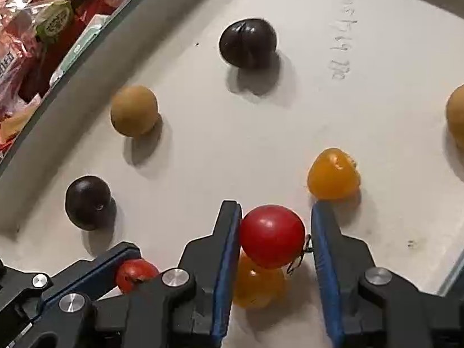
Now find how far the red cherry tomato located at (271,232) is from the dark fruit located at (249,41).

Around 9.2 cm

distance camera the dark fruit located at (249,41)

Around 16.1 cm

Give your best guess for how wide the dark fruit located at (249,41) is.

Around 2.9 cm

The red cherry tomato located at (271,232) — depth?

Around 10.8 cm

